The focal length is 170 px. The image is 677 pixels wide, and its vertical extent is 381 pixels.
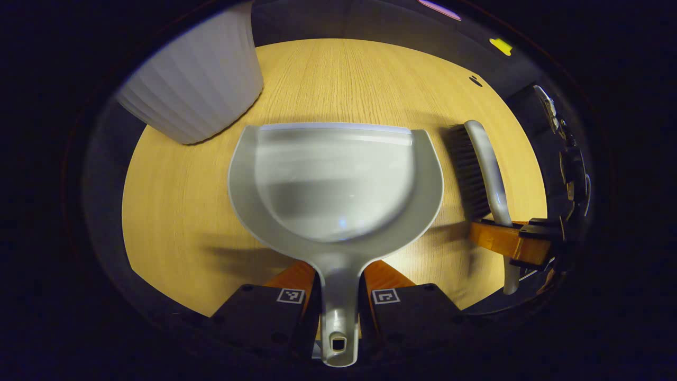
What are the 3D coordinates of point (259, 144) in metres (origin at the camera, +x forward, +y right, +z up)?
(0.149, -0.078, 0.056)

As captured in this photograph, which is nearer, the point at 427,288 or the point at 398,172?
the point at 427,288

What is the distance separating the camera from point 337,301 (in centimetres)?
9.3

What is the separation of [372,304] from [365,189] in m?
0.109

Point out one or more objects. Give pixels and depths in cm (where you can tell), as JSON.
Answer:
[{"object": "wooden desktop", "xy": [180, 211]}, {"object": "small grey broom", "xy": [483, 169]}, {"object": "white ribbed garbage bin", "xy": [196, 84]}, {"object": "grey dustpan", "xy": [338, 180], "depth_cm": 15.1}]

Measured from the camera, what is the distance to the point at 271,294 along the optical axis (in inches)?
2.66

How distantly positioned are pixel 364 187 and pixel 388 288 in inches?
3.89

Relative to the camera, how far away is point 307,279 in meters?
0.091

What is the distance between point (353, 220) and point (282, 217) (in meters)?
0.063

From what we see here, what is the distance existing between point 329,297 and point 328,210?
8.2 centimetres

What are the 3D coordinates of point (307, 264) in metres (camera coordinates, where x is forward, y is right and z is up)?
(0.109, -0.022, -0.057)

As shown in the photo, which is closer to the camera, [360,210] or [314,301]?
[314,301]

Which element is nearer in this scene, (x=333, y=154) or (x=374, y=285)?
(x=374, y=285)

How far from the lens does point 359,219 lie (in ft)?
0.478

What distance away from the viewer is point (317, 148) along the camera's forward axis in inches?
6.01

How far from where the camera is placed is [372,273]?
9.6cm

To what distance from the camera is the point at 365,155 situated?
0.155 metres

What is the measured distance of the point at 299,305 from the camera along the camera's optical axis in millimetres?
62
